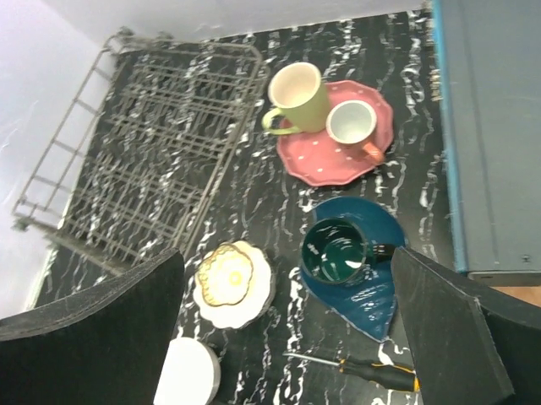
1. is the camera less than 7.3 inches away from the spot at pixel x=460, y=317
Yes.
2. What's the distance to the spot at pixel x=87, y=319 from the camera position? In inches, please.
3.2
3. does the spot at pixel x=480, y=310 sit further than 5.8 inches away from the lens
No.
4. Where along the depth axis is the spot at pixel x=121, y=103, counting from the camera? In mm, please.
892
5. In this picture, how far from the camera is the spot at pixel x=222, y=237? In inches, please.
25.7
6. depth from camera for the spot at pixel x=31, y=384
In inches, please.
2.5
